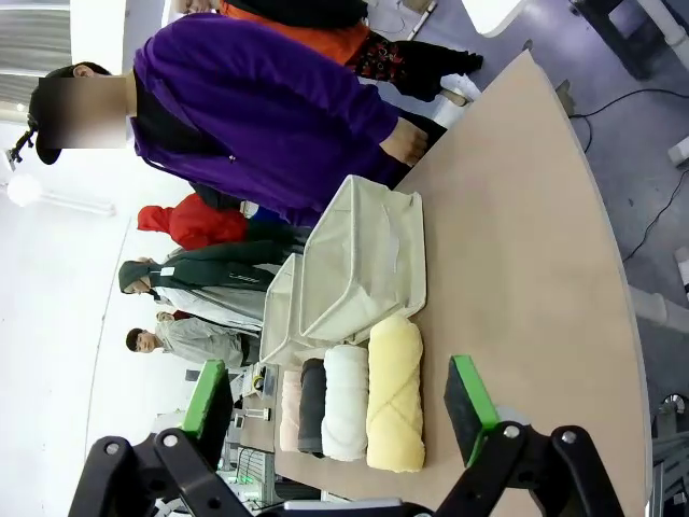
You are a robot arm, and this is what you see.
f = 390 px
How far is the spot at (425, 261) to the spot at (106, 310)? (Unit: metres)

roughly 5.443 metres

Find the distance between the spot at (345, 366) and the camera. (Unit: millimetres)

roughly 693 millimetres

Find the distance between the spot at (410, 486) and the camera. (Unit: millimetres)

roughly 524 millimetres

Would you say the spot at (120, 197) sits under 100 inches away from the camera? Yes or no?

no

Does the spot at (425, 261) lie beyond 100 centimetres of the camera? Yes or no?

no

